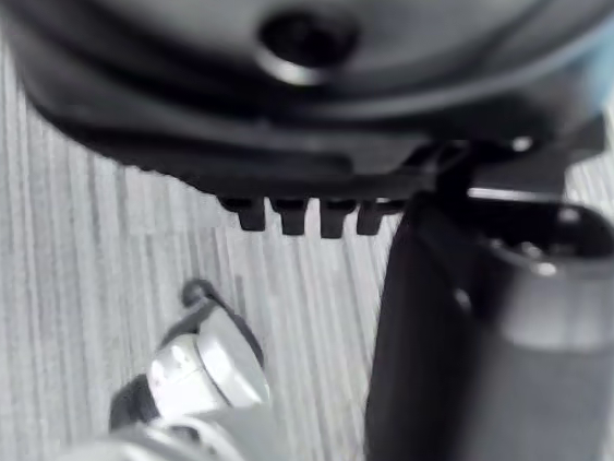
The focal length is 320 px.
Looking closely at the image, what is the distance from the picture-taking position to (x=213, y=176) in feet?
0.191

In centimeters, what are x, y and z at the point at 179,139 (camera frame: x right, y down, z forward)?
(-1.8, -1.2, 4.6)

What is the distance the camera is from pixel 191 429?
200 millimetres

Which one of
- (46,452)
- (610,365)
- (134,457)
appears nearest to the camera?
(610,365)

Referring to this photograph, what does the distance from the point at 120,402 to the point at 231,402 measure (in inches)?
3.64

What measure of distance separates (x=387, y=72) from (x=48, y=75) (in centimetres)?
4.1

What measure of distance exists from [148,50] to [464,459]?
0.064 metres

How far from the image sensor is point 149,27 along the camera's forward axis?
0.038 meters

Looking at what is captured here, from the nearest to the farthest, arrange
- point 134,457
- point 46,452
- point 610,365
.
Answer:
1. point 610,365
2. point 134,457
3. point 46,452

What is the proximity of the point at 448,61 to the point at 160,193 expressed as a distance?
0.503 m

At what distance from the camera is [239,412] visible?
23.3cm

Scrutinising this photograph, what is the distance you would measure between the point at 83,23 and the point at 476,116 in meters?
0.048

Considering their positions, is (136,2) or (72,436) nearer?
(136,2)

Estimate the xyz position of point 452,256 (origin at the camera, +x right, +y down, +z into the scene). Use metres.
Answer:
(0.019, 0.004, 0.043)

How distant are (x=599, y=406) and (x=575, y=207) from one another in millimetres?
25

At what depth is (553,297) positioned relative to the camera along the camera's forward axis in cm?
3.4

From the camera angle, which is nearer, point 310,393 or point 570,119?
point 570,119

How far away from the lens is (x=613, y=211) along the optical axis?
83.3 cm

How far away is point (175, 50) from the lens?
0.128 ft

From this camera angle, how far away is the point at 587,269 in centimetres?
3.4

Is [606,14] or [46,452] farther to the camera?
[46,452]

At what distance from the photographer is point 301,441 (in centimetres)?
48.8

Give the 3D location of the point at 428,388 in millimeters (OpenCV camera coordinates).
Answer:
(17, 23, 45)
